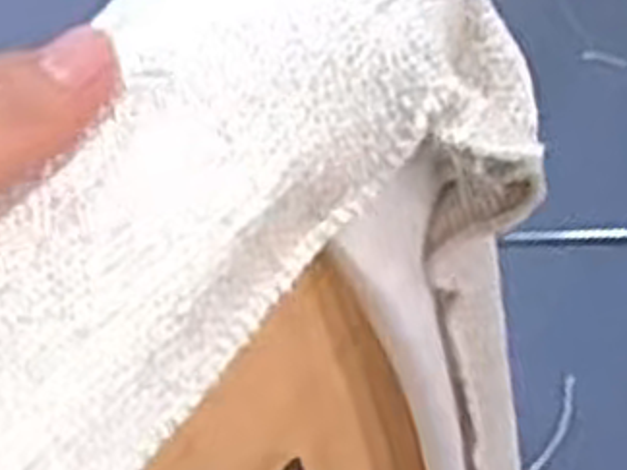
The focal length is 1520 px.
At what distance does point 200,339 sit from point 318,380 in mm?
83

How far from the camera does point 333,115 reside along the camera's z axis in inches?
14.41

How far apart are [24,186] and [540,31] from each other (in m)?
0.653

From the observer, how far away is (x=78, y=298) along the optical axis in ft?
1.106

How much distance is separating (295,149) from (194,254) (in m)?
0.037

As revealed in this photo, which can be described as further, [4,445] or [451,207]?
[451,207]

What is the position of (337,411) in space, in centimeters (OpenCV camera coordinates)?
(0.7, 5.1, 44.5)

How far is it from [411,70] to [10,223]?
101 millimetres

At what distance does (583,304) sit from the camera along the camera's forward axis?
2.730 ft

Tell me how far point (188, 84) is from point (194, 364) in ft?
0.222

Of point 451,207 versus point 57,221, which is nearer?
point 57,221

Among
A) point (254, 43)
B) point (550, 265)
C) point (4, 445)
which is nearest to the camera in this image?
point (4, 445)

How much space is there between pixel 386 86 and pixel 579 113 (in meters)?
0.578

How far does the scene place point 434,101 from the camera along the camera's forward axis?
0.370m

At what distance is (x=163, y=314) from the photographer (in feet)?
1.121

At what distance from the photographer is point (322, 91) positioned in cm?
36.5

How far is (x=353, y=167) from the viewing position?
37.0 centimetres

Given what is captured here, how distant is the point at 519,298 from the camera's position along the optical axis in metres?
0.836

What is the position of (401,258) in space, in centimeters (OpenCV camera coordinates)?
(2.3, 0.6, 40.3)

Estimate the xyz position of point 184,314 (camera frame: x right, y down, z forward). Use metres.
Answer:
(-0.029, 0.018, 0.344)

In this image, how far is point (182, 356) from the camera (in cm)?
34.3

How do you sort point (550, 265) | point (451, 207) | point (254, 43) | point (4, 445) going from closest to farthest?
point (4, 445)
point (254, 43)
point (451, 207)
point (550, 265)
